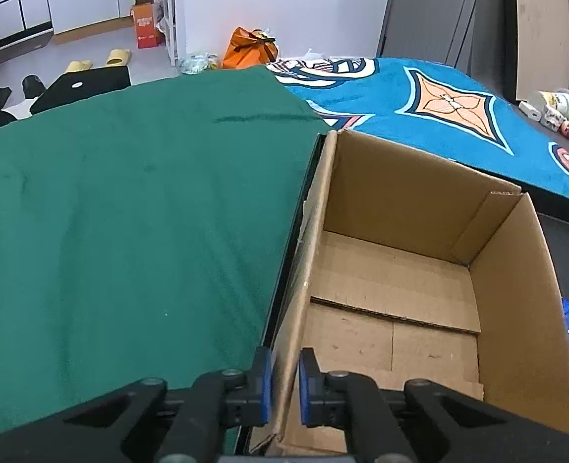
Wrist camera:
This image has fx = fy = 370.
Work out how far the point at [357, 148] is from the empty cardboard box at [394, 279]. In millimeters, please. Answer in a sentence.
The distance of the point at [357, 148] from the empty cardboard box at [394, 279] is about 96 millimeters.
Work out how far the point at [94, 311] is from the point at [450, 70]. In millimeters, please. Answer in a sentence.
The distance of the point at [94, 311] from the point at [450, 70] is about 665 millimeters.
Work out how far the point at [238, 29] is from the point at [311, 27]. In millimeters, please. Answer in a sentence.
The distance of the point at [238, 29] from the point at [311, 27] is about 344 millimeters.
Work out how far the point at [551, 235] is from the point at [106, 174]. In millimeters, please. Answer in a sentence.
The distance of the point at [551, 235] from the point at [106, 174] is about 463 millimeters.
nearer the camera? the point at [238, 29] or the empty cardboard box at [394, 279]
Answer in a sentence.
Between the point at [238, 29] and the empty cardboard box at [394, 279], the one more in the foreground is the empty cardboard box at [394, 279].
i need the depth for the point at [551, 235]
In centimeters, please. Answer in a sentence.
The point at [551, 235] has a depth from the camera of 31.1 centimeters.
